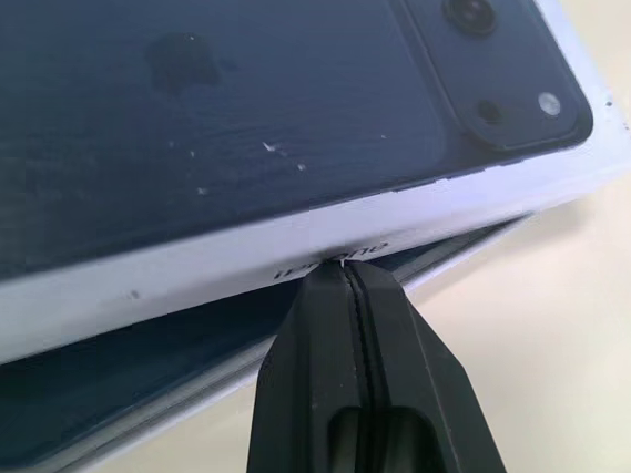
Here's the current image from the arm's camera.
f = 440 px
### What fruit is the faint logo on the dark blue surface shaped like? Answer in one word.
apple

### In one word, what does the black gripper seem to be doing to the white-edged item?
gripping

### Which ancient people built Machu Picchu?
the Inca

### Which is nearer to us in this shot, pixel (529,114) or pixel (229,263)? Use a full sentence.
Pixel (529,114) and pixel (229,263) differ in depth, and the closer of them is pixel (229,263).

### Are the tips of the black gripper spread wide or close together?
close together

